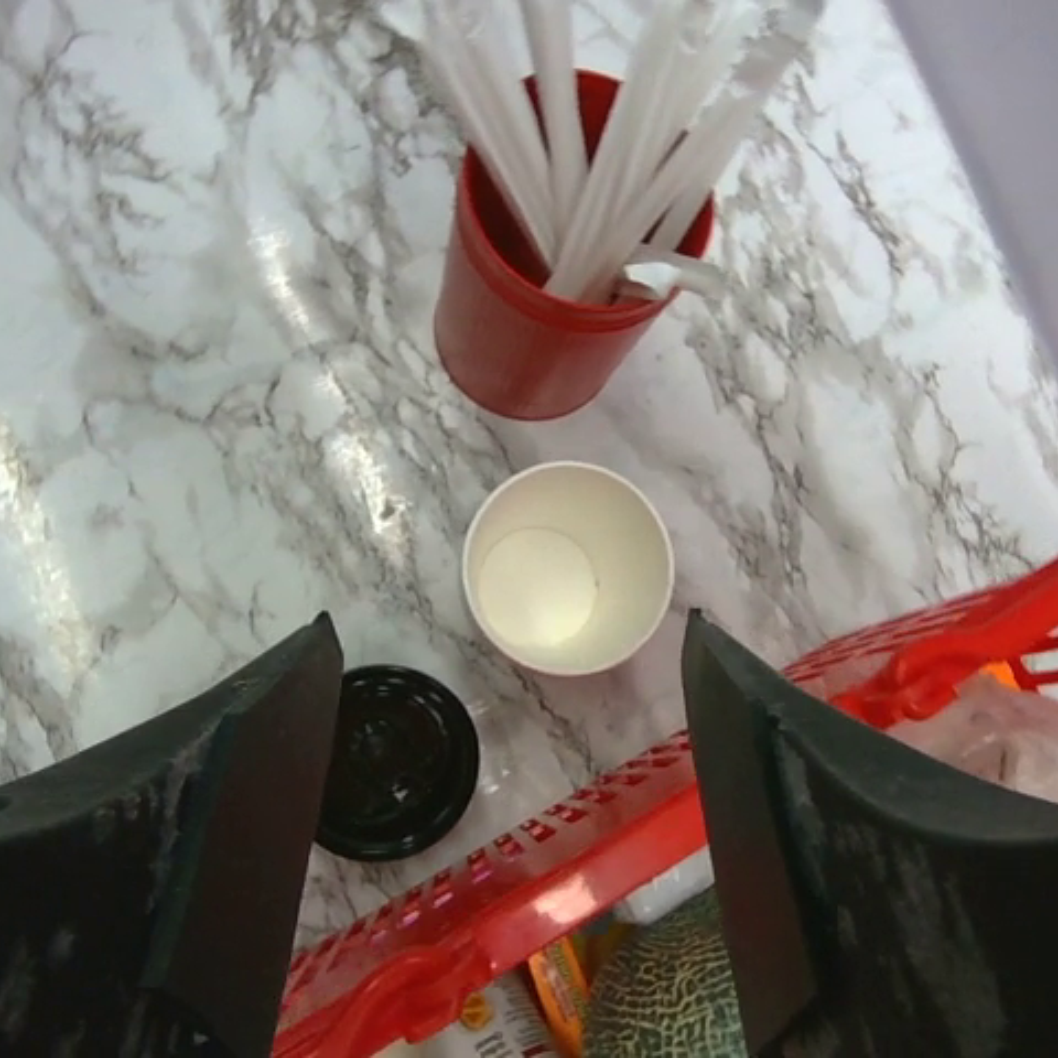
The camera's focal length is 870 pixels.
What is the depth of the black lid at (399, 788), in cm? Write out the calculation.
Physical span ≈ 8.5 cm
Edges: (388, 858), (419, 673)
Apparent span = √((419 - 388)² + (858 - 673)²) = 188 px
Distance from the camera = focal length · physical span / apparent span = 870 · 8.5 / 188 = 39.3 cm
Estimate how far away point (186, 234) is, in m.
0.467
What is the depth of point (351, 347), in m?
0.474
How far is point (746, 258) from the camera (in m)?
0.528
